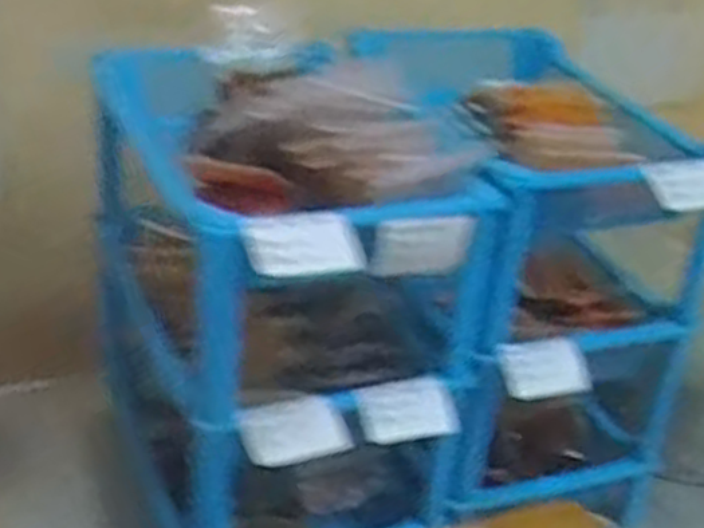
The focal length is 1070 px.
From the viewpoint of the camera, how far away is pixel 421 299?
775mm

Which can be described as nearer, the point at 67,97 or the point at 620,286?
the point at 620,286

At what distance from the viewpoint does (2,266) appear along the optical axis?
961mm

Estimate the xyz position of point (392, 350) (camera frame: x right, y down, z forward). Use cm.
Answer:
(3.0, 6.3, 77.8)

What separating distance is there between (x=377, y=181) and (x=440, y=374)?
0.190 metres

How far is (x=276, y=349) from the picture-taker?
755mm

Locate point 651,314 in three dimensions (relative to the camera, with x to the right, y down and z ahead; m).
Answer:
(0.228, 0.038, 0.801)

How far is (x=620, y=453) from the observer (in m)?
0.885

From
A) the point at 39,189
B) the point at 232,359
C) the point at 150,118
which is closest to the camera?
the point at 232,359

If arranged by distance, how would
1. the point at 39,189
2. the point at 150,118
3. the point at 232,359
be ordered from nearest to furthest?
the point at 232,359
the point at 150,118
the point at 39,189

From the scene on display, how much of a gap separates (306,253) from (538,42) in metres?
0.391

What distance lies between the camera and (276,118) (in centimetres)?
69.6

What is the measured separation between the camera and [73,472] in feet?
2.976

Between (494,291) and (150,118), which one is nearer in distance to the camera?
(494,291)

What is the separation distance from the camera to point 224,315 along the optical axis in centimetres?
63.2

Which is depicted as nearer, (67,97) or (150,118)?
(150,118)

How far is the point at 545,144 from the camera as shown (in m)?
0.719

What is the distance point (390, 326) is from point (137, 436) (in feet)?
0.786

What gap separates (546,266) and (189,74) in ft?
1.088

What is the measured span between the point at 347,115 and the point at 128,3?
0.383m

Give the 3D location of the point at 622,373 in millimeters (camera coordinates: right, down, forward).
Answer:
(213, 86, 827)

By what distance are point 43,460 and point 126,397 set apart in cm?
10.0

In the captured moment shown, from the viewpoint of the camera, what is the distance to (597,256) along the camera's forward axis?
85.7 cm
